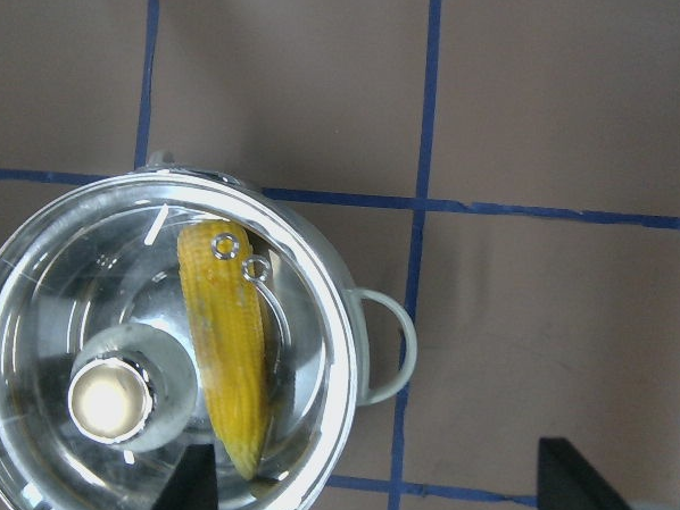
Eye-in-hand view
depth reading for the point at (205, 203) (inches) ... 12.9
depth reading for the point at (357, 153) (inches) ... 17.5
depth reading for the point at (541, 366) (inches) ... 17.2
